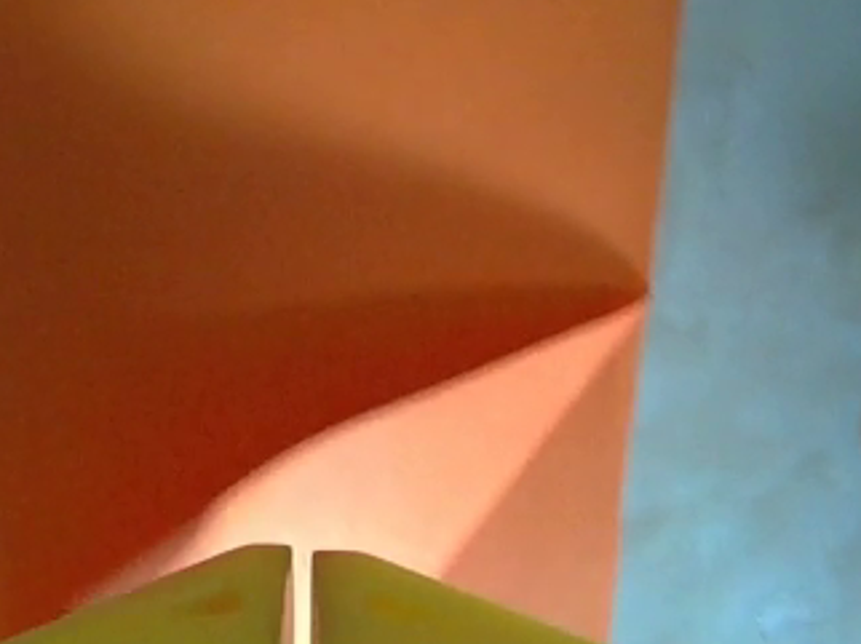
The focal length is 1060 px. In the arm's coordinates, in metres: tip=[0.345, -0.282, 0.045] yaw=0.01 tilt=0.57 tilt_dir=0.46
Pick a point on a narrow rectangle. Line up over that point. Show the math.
Narrow rectangle: at (284, 22)
Going straight down, the gripper lands at: (175, 473)
Offset right in the image ≈ 0.012 m
Offset up in the image ≈ 0.050 m
Image right, in the arm's axes = (cos(yaw), sin(yaw)) = (cos(0.01), sin(0.01)) = (1.000, 0.010)
Image up, in the arm's axes = (-sin(yaw), cos(yaw)) = (-0.010, 1.000)
Move = offset right * image right + offset up * image up = 0.012 * (1.000, 0.010) + 0.050 * (-0.010, 1.000) = (0.011, 0.050) m
Target = tip + move = (0.345, -0.282) + (0.011, 0.050) = (0.356, -0.232) m
Length of the move = sqrt(0.011^2 + 0.050^2) = 0.051 m
Already lined up (within 0.02 m)? 0.051 >= 0.02, so no
